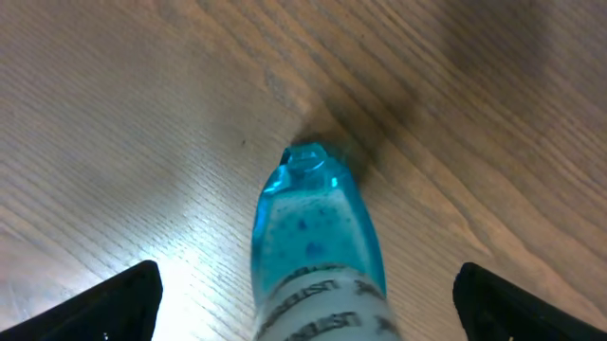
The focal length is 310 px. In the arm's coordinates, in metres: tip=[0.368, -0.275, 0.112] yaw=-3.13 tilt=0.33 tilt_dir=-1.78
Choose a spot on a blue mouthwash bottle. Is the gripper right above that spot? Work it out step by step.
Blue mouthwash bottle: pixel (318, 236)
Where the gripper would land: (296, 230)
Offset right in the image ~ 0.009 m
Offset up in the image ~ -0.001 m
Image right, in the arm's axes = (cos(yaw), sin(yaw)) = (cos(-3.13), sin(-3.13)) = (-1.000, -0.012)
Image up, in the arm's axes = (-sin(yaw), cos(yaw)) = (0.012, -1.000)
Move = offset right * image right + offset up * image up = 0.009 * (-1.000, -0.012) + (-0.001) * (0.012, -1.000) = (-0.009, 0.001) m
Target = tip + move = (0.368, -0.275) + (-0.009, 0.001) = (0.359, -0.274) m
Distance to move = sqrt((-0.009)**2 + 0.001**2) = 0.009 m
Lined up (within 0.02 m)? 0.009 < 0.02, so yes
